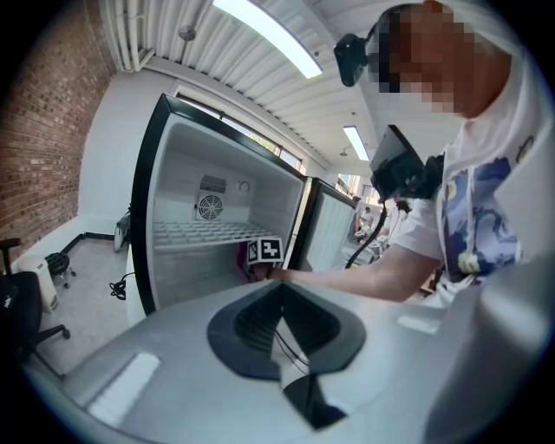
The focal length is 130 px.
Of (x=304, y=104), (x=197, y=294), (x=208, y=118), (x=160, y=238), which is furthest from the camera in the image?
(x=304, y=104)

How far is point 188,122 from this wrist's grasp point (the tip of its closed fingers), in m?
0.205

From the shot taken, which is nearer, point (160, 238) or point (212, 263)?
point (160, 238)

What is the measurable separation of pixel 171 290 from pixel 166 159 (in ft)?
1.196

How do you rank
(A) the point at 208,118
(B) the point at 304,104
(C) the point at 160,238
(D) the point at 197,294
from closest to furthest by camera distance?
(A) the point at 208,118
(C) the point at 160,238
(D) the point at 197,294
(B) the point at 304,104

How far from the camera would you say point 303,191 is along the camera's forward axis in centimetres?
36.8

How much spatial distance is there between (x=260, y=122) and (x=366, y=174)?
311.6 cm

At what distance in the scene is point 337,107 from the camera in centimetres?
154.9

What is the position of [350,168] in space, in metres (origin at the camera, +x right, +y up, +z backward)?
(2.164, 1.519, -3.514)

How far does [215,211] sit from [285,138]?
9.999 ft

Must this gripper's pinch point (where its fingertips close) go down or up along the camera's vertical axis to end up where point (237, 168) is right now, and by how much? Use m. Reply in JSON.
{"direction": "up", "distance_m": 0.198}

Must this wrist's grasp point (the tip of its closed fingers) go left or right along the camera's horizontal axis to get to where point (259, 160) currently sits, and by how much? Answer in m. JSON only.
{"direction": "left", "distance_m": 0.043}

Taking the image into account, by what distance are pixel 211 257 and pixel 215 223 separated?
158 mm

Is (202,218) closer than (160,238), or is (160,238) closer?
(160,238)

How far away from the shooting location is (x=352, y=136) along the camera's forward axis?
1683 millimetres

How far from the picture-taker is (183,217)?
317 mm

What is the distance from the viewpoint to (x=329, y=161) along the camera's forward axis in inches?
153.61

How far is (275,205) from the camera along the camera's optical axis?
41.0 centimetres

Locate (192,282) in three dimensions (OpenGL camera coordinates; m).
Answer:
(-0.286, -0.209, -0.359)

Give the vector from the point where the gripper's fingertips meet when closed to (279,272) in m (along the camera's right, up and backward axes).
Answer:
(-0.006, -0.078, -0.195)

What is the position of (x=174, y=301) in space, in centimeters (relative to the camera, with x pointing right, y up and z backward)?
(-28.7, -22.8, -26.8)

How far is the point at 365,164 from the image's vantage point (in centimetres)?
314.5

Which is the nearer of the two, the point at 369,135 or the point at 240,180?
the point at 240,180

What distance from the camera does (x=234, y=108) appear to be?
5.947 feet

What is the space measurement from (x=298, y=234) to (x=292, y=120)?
9.103 feet

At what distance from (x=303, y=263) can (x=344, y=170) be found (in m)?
4.123

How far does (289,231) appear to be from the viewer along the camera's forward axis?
1.261ft
